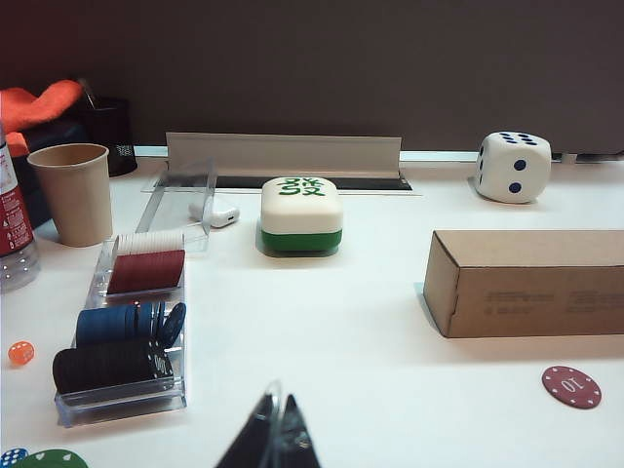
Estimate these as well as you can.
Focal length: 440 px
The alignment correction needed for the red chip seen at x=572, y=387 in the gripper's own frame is 18.9 centimeters to the right and 17.1 centimeters down.
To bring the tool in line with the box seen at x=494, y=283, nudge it right.
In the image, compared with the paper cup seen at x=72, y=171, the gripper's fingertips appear lower.
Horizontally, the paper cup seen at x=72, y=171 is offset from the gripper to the left.
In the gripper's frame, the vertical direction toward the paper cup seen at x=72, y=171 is down.
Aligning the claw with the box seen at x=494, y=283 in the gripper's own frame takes 14.2 centimeters to the right and 12.0 centimeters down.
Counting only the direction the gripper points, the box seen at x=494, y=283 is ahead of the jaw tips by 22.0 centimeters.
